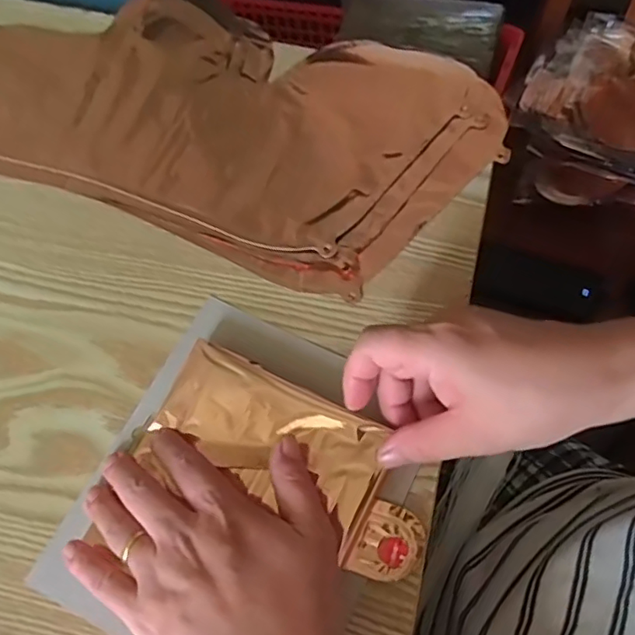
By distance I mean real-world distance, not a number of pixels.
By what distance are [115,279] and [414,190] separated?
210 mm

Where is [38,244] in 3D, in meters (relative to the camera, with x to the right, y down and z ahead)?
(-0.188, -0.048, 0.402)

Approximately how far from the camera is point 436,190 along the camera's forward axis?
0.404m

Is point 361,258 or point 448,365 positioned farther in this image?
point 361,258

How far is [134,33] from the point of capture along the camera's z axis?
47.9cm

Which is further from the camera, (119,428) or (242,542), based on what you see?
(119,428)

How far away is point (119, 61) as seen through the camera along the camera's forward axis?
46.5cm

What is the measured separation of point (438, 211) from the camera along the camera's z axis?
400 millimetres

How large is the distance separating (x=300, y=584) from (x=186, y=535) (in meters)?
0.059

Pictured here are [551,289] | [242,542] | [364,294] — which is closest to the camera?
[242,542]

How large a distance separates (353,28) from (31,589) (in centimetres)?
76.0

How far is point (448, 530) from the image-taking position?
0.498 meters

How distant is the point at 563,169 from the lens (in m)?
0.732

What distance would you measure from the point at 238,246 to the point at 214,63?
0.550 feet

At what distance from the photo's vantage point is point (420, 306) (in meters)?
0.365

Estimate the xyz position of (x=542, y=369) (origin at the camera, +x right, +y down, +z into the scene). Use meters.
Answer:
(0.100, 0.024, 0.252)

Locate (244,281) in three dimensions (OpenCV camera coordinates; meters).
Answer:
(-0.047, -0.022, 0.381)

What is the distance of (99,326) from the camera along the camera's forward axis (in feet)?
1.217

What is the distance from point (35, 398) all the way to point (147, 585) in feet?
0.489

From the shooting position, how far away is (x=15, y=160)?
43.3 centimetres

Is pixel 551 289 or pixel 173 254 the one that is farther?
pixel 551 289

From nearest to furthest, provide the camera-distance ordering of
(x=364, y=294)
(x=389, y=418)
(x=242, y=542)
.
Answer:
(x=242, y=542), (x=389, y=418), (x=364, y=294)

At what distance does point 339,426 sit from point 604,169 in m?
0.568
